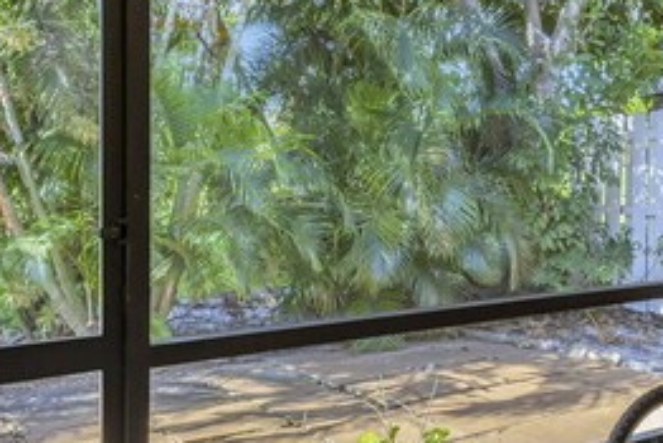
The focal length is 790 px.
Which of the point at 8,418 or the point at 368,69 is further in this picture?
the point at 368,69

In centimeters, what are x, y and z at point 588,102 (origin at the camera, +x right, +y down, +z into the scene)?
(113, -53, 341)

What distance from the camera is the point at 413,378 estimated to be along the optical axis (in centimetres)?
301

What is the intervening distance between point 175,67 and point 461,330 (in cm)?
118

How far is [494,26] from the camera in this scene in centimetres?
308

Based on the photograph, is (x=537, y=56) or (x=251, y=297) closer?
(x=251, y=297)

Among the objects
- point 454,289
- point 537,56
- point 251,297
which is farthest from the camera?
point 537,56

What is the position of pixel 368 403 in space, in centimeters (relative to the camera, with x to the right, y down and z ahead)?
(14, 64, 291)

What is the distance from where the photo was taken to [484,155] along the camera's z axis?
3050mm

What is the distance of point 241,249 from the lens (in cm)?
235

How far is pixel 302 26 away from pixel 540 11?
3.83 ft

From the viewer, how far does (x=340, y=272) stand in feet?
8.19

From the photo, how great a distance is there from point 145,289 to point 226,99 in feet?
2.54

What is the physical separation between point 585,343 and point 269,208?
1.69m

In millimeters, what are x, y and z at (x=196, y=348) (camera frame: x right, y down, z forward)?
(-315, 289, 1915)

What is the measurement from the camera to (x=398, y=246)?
2.72 metres

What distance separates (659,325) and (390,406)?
48.4 inches

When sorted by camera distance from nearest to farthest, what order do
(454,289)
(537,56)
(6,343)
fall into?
(6,343)
(454,289)
(537,56)

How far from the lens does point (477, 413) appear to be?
10.7 ft

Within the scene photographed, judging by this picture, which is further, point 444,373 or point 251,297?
point 444,373

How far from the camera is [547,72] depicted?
3.23m

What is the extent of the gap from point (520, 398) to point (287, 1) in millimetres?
1970

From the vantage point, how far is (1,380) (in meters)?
1.71
